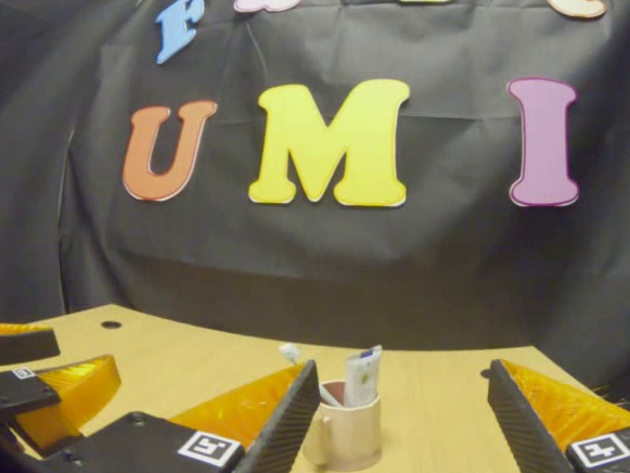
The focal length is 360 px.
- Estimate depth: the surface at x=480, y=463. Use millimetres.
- ~295 mm
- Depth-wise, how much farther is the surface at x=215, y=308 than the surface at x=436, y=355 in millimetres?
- ~179 mm
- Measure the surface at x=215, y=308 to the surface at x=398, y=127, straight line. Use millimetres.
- ~653 mm
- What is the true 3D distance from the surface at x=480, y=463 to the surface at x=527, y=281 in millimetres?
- ~455 mm
